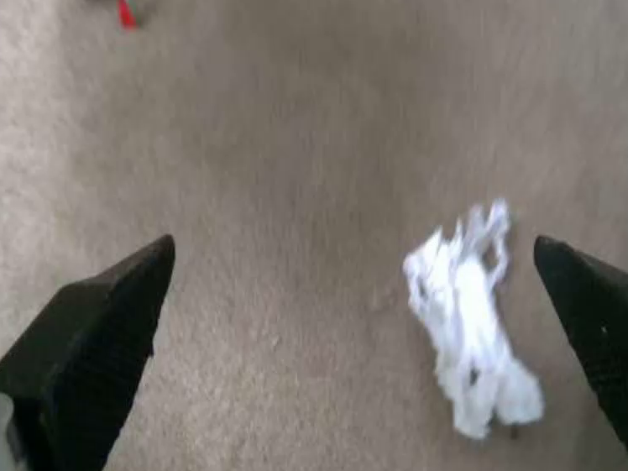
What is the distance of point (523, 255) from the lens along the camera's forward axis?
25.9cm

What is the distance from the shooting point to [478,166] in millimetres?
278

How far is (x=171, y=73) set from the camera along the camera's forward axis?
1.131 feet

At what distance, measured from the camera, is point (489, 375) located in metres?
0.241

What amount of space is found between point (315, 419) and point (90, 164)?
24.2 cm

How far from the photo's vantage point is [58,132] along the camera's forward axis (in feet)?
1.164

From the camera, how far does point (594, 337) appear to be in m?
0.093

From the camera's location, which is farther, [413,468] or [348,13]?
[348,13]

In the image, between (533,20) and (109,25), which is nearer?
(533,20)

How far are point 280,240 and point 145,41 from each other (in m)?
0.189

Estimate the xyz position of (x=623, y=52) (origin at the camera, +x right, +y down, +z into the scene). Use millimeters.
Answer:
(211, -94, 276)

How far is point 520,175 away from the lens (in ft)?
0.888

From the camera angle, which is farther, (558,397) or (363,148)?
(363,148)

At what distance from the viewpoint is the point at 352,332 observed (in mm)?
270

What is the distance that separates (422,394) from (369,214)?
0.095m

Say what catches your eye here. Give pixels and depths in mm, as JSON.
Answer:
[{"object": "white tissue", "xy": [468, 337], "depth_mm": 248}]

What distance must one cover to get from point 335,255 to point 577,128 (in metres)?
0.174

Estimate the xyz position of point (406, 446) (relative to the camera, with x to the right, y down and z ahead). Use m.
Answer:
(0.057, 0.097, 0.248)
